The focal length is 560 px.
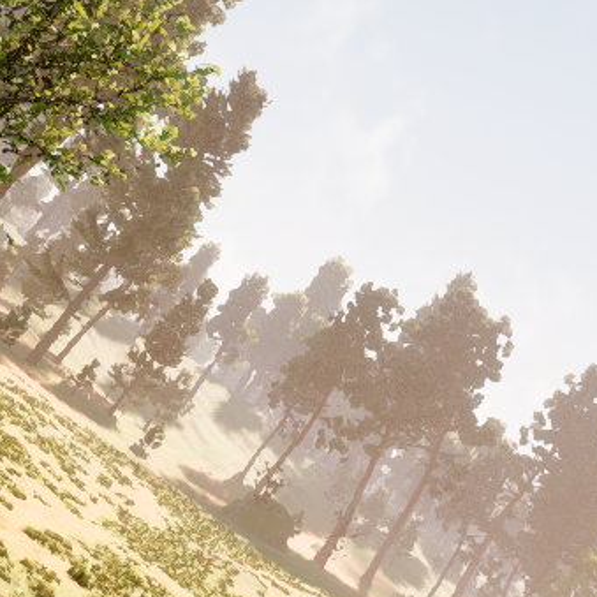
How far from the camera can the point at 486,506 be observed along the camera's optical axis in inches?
3046

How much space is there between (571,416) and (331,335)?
38.3m

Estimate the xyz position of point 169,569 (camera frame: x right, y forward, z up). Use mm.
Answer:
(-4282, 17971, -9058)

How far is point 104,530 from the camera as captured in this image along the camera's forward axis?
17443 millimetres

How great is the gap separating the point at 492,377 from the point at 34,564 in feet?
220

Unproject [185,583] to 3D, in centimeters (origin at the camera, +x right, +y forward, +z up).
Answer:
(-368, 1761, -934)

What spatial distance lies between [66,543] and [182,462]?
180 ft

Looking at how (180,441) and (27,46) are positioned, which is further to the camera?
(180,441)

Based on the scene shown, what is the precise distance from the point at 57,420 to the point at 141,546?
14.2 meters

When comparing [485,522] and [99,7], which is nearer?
[99,7]

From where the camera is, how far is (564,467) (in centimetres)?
7580

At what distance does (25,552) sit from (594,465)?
260 feet

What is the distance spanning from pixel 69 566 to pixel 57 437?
617 inches

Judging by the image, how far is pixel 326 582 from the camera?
47.2 metres

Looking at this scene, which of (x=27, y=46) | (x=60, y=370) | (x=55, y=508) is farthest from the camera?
(x=60, y=370)

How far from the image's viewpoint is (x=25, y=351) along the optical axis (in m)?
48.5

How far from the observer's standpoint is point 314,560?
58.2 meters

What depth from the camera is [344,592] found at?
47.8 meters

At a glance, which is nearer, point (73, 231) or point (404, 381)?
point (404, 381)

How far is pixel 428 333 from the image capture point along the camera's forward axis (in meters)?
68.4

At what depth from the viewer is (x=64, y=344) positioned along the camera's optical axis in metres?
70.0

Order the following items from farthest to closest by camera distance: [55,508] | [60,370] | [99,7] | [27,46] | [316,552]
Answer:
[316,552] > [60,370] > [55,508] > [99,7] > [27,46]

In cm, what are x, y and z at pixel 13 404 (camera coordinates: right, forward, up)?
(-1243, 2382, -469)
